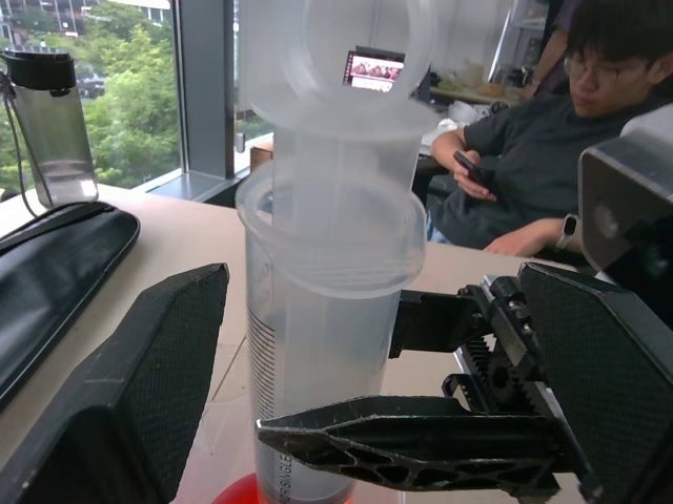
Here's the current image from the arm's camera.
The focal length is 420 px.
By my estimate, pixel (643, 363) is 63 millimeters from the camera.
Seen from the camera, pixel (32, 130) lies at a depth of 445 millimeters.
The Euclidean distance from pixel (469, 392) to pixel (320, 213) measures 82 millimeters.
From the viewpoint of this photo, pixel (105, 252) is 410 millimeters away.
